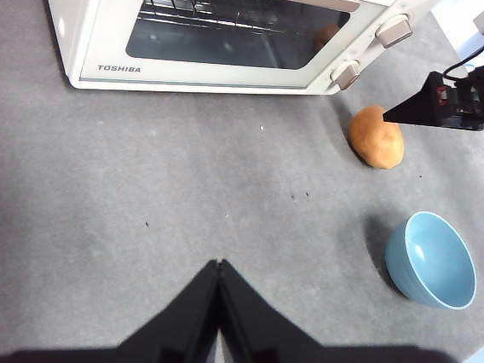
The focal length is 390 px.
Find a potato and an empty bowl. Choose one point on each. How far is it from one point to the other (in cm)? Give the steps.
Potato: at (377, 137), depth: about 52.8 cm
Empty bowl: at (433, 258), depth: about 51.3 cm
Difference across the image: about 17.5 cm
Depth difference = 52.8 - 51.3 = 1.5 cm
Distance = sqrt(difference across the image^2 + depth difference^2) = sqrt(17.5^2 + 1.5^2) = 17.6 cm
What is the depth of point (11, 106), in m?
0.358
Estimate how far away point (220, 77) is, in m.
0.430
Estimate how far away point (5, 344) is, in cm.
28.2
